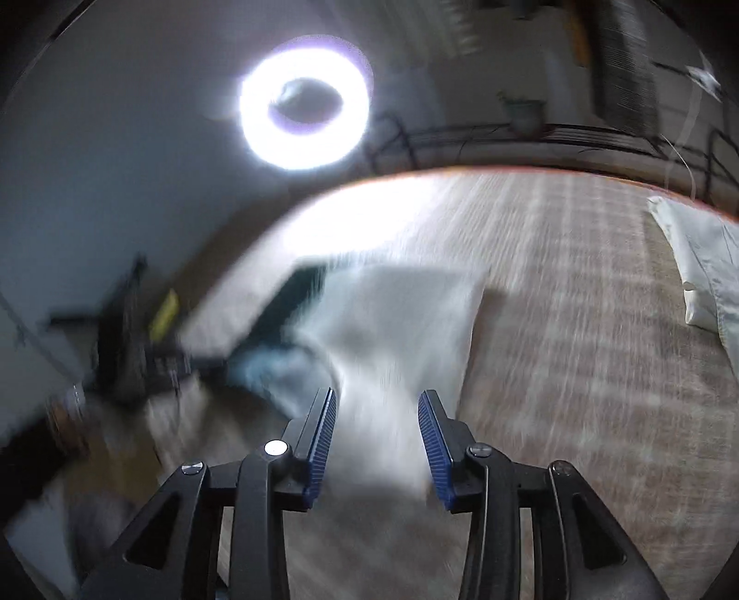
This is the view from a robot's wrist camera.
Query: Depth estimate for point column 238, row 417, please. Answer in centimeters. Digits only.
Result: 24.0
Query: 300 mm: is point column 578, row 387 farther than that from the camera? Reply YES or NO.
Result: NO
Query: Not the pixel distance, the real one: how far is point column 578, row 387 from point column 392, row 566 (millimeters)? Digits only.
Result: 149
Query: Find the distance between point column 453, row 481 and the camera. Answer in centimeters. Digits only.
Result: 6.3
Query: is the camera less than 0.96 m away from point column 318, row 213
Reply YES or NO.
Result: YES
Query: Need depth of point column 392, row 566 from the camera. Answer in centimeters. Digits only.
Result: 10.8
